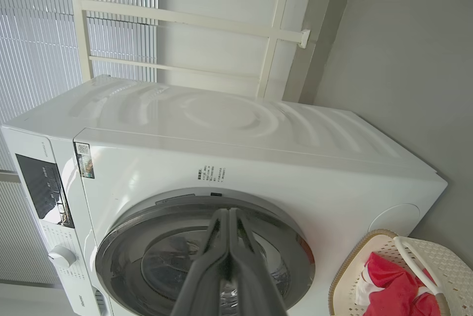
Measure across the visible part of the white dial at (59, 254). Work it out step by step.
True span ≈ 5.0 cm
Edge pixels: (54, 248), (70, 265)
Span in the image = sqrt((70 - 54)^2 + (265 - 248)^2) = 23 px
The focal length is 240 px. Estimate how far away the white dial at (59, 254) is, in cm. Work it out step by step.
Distance from the camera = focal length * true span / span in the image = 240 * 5.0 / 23 = 52.2 cm
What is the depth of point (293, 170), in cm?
40.5
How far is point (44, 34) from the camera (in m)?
0.978
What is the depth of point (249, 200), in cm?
40.8
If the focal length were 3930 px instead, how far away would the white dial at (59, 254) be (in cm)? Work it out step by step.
Distance from the camera = focal length * true span / span in the image = 3930 * 5.0 / 23 = 854.3 cm
